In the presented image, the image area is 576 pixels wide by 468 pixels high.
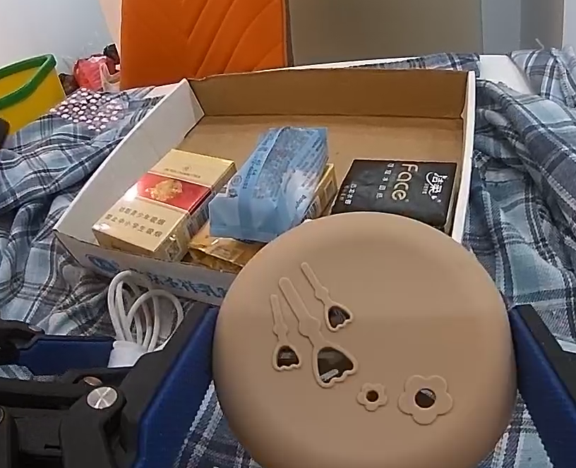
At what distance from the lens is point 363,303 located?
0.356 ft

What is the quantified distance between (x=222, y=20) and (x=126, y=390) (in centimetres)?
51.7

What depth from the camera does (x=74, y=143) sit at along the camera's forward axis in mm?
413

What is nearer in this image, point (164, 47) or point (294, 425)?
point (294, 425)

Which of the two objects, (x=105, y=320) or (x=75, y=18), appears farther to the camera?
(x=75, y=18)

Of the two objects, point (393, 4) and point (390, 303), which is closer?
point (390, 303)

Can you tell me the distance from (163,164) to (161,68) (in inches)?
15.87

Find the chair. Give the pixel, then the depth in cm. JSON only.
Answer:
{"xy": [208, 0], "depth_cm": 50.3}

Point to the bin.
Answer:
(14, 88)

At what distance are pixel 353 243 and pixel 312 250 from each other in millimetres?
11

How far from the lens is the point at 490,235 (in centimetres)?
21.3

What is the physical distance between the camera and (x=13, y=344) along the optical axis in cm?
15.8

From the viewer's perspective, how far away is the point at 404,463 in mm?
86

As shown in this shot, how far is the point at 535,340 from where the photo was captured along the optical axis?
0.09 metres

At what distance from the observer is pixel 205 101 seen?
36.3cm

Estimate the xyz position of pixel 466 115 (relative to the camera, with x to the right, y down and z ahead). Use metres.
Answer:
(0.102, -0.068, 0.227)

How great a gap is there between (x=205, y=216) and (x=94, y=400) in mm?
185

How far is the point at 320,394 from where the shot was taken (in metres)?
0.10

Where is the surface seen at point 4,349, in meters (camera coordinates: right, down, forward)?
(-0.126, 0.053, 0.156)
